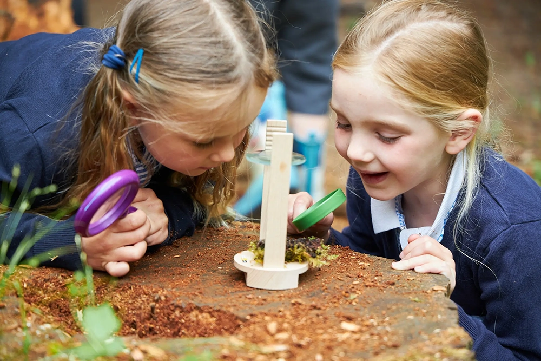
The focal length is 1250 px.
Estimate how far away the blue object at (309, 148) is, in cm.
272.1
